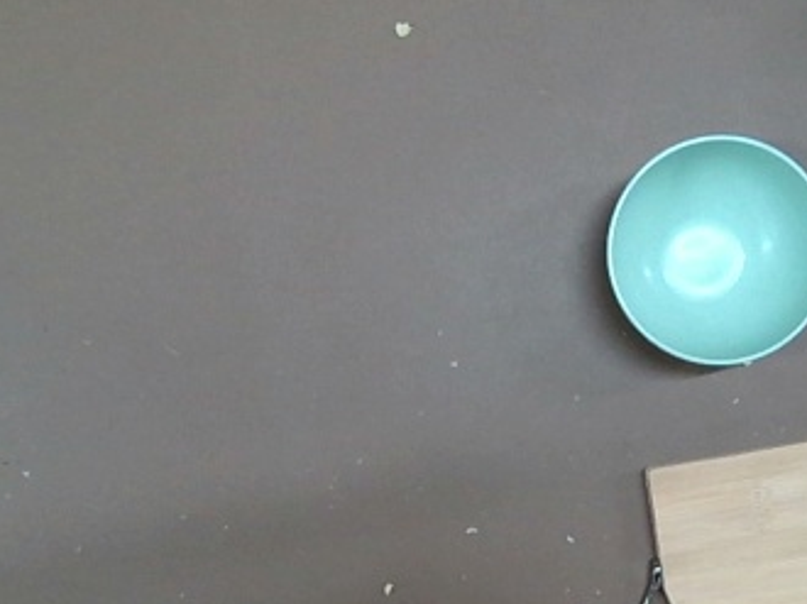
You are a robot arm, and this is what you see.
- the green bowl @ (720, 228) physical width: 134 mm.
- the green bowl @ (720, 228) camera range: 588 mm.
